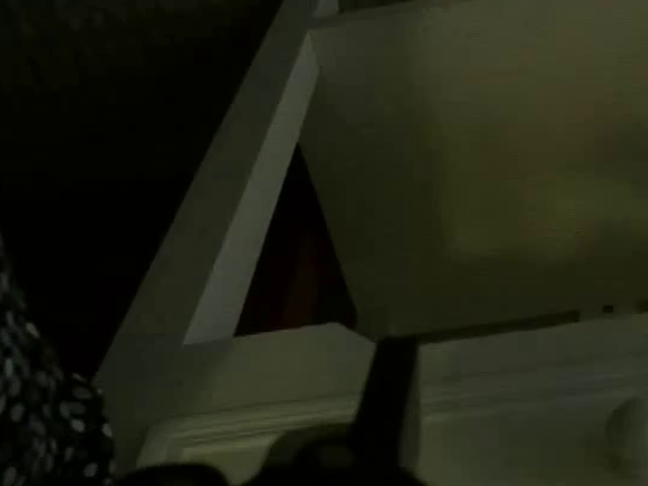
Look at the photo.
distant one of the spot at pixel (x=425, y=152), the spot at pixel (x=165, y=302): The spot at pixel (x=425, y=152).
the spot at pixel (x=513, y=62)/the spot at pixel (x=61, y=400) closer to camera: The spot at pixel (x=61, y=400).
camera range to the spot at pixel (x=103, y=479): 26.4 centimeters.
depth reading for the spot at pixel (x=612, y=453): 22.4 centimeters.
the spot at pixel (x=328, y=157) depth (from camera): 62.0 centimeters.
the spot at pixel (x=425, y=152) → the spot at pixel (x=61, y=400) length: 39.1 centimeters.
